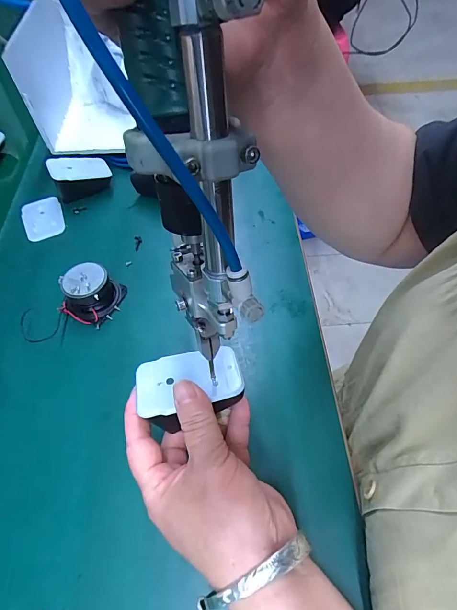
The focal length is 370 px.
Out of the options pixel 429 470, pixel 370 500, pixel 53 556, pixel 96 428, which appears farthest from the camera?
pixel 96 428

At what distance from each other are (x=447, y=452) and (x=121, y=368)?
259mm

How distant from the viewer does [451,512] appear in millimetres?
182

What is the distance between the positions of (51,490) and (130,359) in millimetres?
119

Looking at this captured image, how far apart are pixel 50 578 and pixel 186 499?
14.3 centimetres

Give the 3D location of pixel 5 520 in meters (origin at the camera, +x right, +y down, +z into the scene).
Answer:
(-0.164, 0.159, 0.274)

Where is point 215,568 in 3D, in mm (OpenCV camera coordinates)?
(-6, 126, 177)

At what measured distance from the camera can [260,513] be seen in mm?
189

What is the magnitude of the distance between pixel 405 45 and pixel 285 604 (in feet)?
8.325

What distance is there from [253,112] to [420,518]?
8.66 inches

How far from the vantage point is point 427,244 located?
0.255 metres

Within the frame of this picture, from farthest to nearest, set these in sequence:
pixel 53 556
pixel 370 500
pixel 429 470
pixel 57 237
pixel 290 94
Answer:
pixel 57 237 → pixel 53 556 → pixel 370 500 → pixel 429 470 → pixel 290 94

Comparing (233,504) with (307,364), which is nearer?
(233,504)

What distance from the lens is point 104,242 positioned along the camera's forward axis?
1.486 feet

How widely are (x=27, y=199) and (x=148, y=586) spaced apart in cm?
43.7

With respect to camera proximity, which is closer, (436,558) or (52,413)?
(436,558)

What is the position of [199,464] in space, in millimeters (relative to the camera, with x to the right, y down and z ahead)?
(-16, 86, 201)

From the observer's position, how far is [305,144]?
19.8 cm

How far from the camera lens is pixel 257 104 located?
0.170m

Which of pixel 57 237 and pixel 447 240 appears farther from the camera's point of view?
pixel 57 237

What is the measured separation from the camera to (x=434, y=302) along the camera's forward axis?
0.226m

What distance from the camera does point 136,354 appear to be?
13.78 inches

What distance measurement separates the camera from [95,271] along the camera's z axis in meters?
0.361
